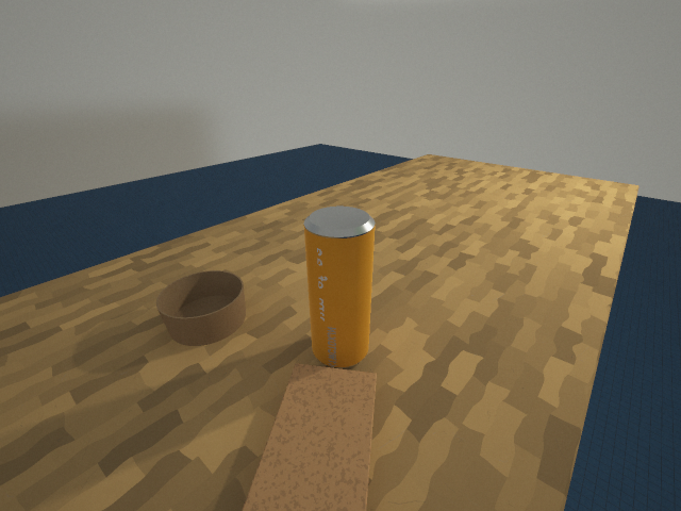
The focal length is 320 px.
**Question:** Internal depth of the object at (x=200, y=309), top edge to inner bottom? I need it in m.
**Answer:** About 0.031 m.

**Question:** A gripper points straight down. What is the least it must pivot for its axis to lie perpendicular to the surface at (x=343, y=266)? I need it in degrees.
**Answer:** About 90 degrees.

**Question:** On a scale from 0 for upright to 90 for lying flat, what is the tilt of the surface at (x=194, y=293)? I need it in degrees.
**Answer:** About 5 degrees.

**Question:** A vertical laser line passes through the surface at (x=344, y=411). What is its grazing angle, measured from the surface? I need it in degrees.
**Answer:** About 90 degrees.

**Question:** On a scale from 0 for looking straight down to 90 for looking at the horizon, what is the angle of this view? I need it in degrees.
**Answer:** About 61 degrees.

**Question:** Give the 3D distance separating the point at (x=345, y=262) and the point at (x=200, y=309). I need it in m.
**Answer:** About 0.205 m.

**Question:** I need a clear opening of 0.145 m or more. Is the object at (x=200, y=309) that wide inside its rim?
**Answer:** Nope.

